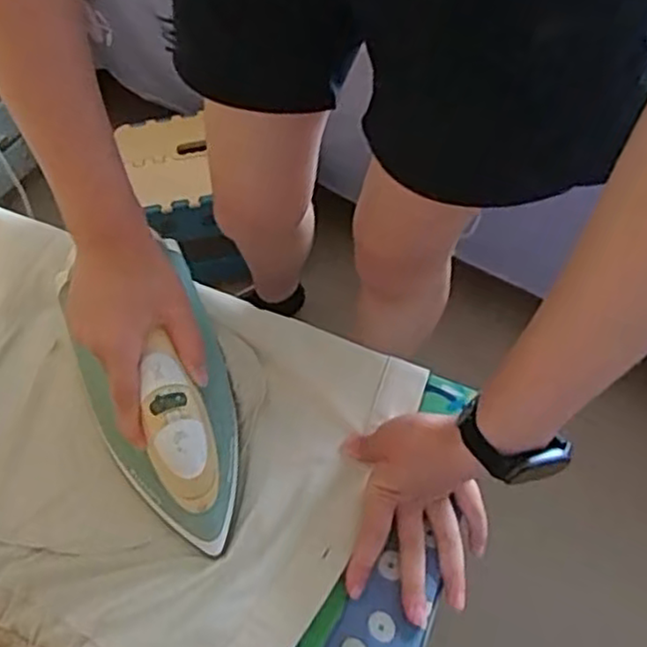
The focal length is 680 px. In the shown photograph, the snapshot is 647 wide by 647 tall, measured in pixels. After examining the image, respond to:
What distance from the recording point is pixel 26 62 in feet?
1.072

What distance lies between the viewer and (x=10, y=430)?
49.6 centimetres

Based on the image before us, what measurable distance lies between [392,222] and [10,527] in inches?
16.65

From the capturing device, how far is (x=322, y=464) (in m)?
0.508

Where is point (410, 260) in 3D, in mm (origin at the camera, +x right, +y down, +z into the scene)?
(73, -58, 658)

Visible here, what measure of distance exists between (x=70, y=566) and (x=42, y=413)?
0.125 m

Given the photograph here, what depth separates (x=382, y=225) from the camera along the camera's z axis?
0.669m

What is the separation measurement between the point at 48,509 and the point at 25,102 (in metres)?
0.286

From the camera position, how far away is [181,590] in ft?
1.463

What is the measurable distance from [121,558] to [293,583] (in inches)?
4.69

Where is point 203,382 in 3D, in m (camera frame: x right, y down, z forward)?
(-0.082, 0.039, 0.442)

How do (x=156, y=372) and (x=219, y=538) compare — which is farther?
(x=219, y=538)

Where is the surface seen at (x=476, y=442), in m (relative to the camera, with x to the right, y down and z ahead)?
(0.083, 0.069, 0.417)

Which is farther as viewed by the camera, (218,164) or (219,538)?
(218,164)

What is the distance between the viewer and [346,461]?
509 millimetres

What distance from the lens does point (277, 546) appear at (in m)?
0.470

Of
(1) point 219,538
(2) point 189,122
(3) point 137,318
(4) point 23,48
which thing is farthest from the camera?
(2) point 189,122

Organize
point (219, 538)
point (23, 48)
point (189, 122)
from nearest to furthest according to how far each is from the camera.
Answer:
point (23, 48) → point (219, 538) → point (189, 122)

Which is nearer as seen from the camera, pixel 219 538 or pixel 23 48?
pixel 23 48

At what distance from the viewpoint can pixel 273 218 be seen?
716 mm

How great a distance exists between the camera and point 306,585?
18.05 inches

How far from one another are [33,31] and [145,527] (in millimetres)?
331

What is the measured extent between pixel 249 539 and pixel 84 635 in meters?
0.125
